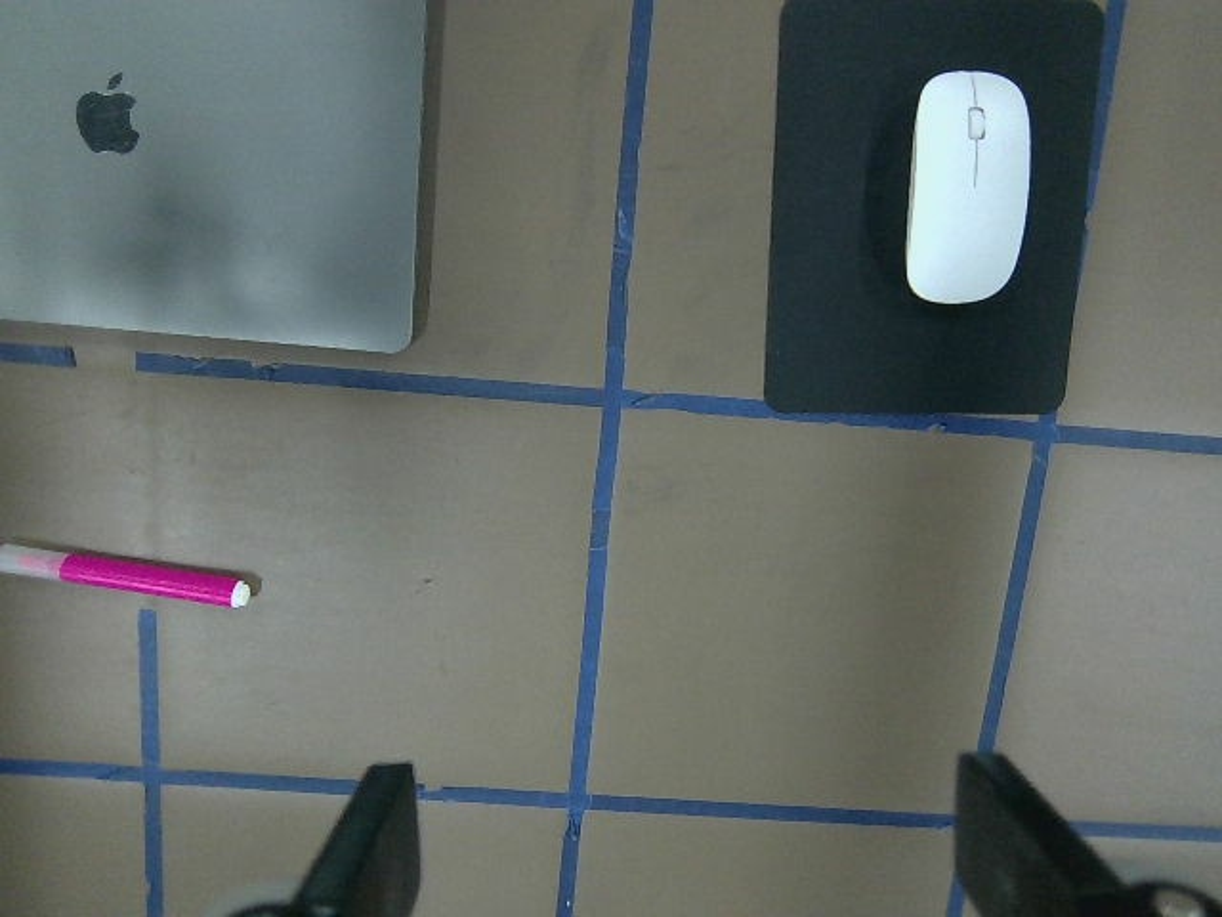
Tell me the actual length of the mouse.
0.11 metres.

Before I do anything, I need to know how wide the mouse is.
0.06 metres.

